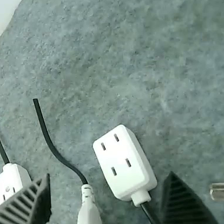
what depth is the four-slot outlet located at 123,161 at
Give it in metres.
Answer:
Approximately 0.182 m
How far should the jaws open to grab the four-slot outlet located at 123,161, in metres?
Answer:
Approximately 0.031 m
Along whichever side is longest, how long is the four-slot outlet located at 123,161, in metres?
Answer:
Approximately 0.056 m
